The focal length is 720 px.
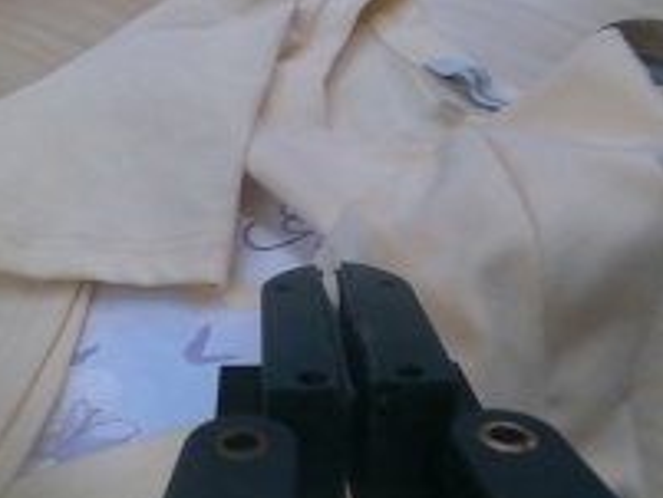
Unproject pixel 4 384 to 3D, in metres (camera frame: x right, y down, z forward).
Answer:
(-0.102, 0.042, 0.213)

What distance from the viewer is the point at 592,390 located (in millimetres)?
182

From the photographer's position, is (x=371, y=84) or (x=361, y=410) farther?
(x=371, y=84)

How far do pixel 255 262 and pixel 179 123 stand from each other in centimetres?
6.7

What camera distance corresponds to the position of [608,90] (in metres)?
0.22

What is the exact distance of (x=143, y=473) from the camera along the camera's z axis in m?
0.19

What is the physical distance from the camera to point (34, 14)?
0.37 metres

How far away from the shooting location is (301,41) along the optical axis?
32.3 centimetres

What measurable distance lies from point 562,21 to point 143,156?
20.1 cm

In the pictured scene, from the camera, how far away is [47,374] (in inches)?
8.51

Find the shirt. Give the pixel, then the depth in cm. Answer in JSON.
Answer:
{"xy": [113, 169], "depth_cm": 26.3}

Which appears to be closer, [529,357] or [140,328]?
[529,357]

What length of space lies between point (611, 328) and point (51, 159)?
0.650ft

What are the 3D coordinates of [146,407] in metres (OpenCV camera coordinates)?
(-0.055, 0.047, 0.209)

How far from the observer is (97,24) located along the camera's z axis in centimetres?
35.8

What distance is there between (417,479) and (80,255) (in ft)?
0.62

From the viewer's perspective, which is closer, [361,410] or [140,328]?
[361,410]

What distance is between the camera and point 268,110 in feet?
0.92
